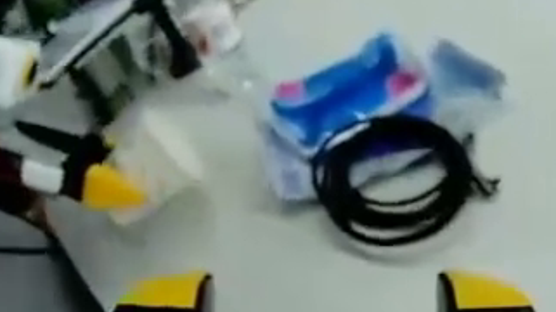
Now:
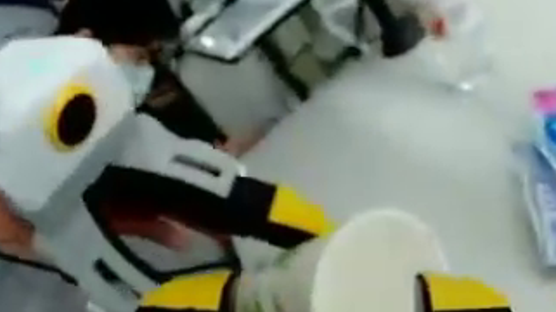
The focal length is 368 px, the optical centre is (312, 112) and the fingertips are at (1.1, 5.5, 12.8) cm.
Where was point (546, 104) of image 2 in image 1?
[287, 93]
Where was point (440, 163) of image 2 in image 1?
[207, 149]
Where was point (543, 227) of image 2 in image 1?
[274, 177]
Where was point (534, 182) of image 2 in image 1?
[267, 148]
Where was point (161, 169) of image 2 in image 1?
[14, 148]
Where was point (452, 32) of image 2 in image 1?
[214, 46]
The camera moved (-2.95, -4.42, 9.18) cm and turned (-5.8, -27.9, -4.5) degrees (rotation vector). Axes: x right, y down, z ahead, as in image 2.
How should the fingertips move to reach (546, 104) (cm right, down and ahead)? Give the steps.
Same point in image 1: (287, 93)
Lens distortion: too large to triangulate
Estimated depth ≈ 23.5 cm
Right of the camera ≈ 17.4 cm
Down from the camera ≈ -0.6 cm
Offset = (right, down, depth) − fingertips = (17.4, -0.6, 23.5) − (1.1, 5.5, 12.8) = (16.3, -6.1, 10.7) cm
Between the fingers? no
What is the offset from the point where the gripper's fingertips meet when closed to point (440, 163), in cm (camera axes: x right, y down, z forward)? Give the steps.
Same point in image 1: (207, 149)
Lens distortion: small
Without the rotation = (207, 149) rotated by (5.8, 27.9, 4.5) degrees = (389, 110)
Disparity in y = 110 − 163 = -53 px
Pixels from centre = 110 − 112 = -2 px
Depth = (focal length × move down − pixels from centre × move ahead) ÷ disparity = (368 × (-4.42) − (-2) × 9.18) ÷ (-53) = (-1626.56 − (-18.36)) ÷ (-53) = -1608.2 ÷ (-53) = 30.3 cm
Right of the camera ≈ 11.1 cm
Down from the camera ≈ 4.5 cm
Offset = (right, down, depth) − fingertips = (11.1, 4.5, 30.3) − (1.1, 5.5, 12.8) = (10.0, -1.0, 17.5) cm
Between the fingers? no
